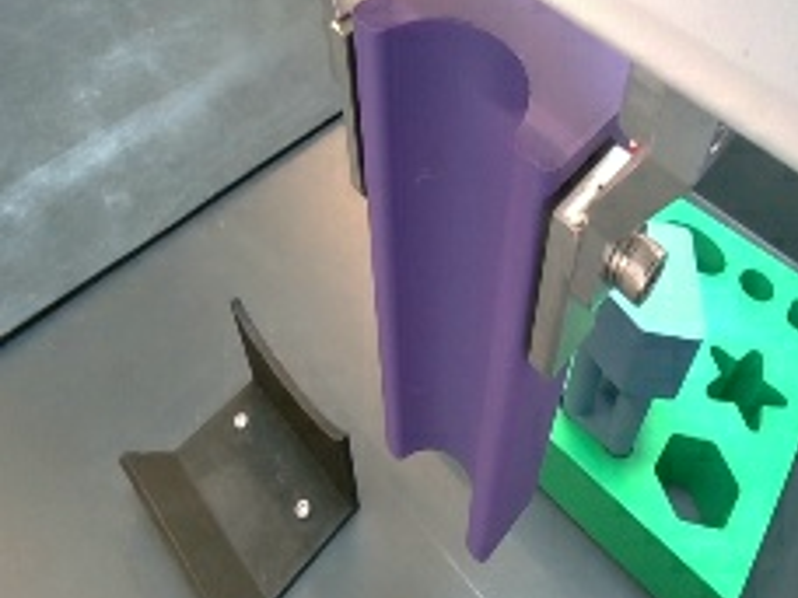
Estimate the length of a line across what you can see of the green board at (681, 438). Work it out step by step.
Real span ≈ 23.6 cm
Edge pixels: (620, 562), (774, 255)
Apparent span = √((774 − 620)² + (562 − 255)²) = 343 px
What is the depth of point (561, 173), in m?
0.110
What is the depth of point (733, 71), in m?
0.065
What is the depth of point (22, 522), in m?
0.376
